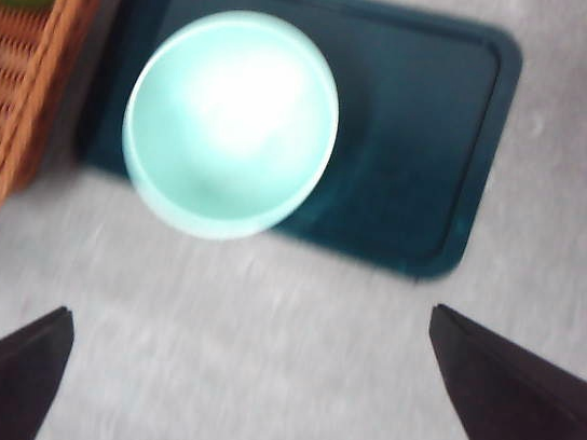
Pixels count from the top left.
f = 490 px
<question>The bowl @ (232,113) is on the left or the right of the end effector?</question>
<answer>left</answer>
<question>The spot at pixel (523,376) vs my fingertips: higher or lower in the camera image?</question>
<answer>lower</answer>
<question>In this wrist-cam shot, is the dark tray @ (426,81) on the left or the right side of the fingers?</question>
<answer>right</answer>
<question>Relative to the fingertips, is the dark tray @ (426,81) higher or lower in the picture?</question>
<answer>higher</answer>
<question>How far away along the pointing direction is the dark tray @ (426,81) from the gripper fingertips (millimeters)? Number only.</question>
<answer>209</answer>
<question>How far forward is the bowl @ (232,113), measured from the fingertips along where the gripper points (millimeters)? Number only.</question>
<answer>212</answer>
